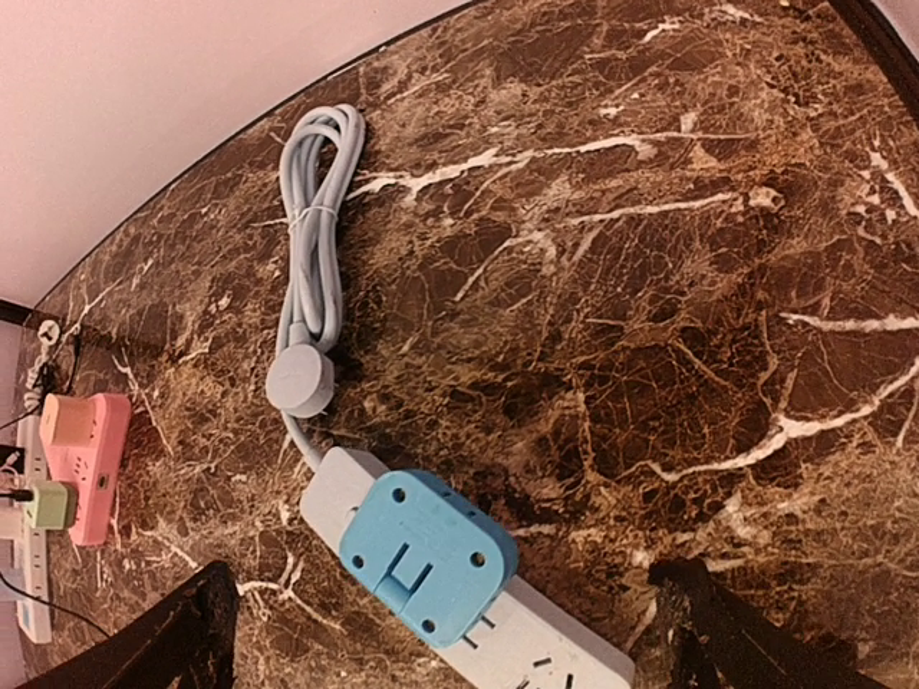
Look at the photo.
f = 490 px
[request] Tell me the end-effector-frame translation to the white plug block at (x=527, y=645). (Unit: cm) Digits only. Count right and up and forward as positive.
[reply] (3.1, -8.9, 3.7)
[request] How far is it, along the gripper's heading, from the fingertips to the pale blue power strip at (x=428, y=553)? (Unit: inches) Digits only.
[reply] 2.4
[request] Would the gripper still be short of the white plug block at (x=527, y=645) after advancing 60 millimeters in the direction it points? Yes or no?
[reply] No
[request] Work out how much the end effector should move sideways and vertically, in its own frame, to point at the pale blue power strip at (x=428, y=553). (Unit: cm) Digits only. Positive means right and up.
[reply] (-0.7, -5.8)
